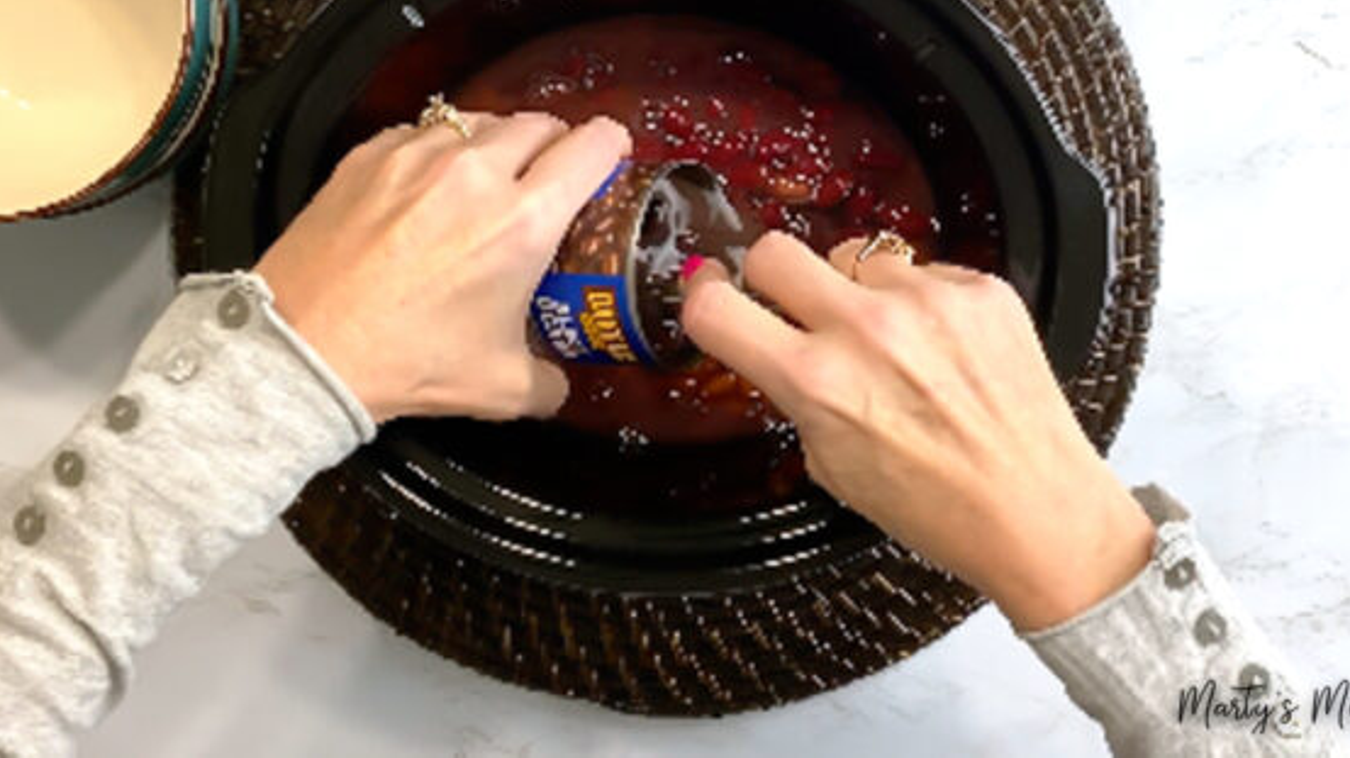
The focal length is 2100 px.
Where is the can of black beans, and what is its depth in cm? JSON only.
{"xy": [634, 266], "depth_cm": 68.7}
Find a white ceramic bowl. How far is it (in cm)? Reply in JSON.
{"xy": [3, 18], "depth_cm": 81.8}
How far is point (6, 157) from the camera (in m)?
0.812
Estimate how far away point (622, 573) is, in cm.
70.5
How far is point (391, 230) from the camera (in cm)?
67.5
